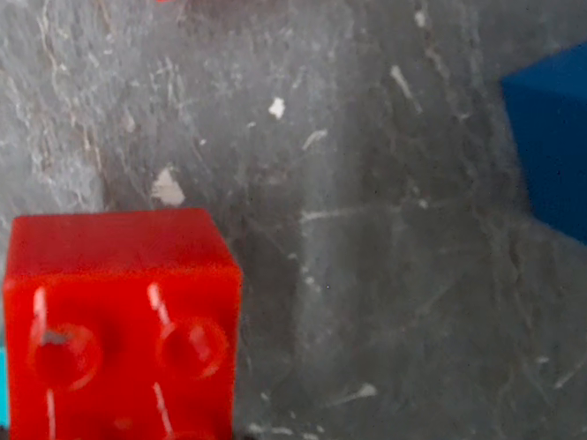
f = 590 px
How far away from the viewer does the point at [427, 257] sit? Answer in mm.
145 millimeters
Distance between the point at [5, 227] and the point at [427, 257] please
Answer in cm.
9.2 centimeters
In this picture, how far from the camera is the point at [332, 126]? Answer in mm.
129 millimeters
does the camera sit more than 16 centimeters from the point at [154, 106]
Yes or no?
no
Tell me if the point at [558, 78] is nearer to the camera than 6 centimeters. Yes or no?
no
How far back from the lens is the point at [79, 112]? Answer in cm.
11.1 centimeters
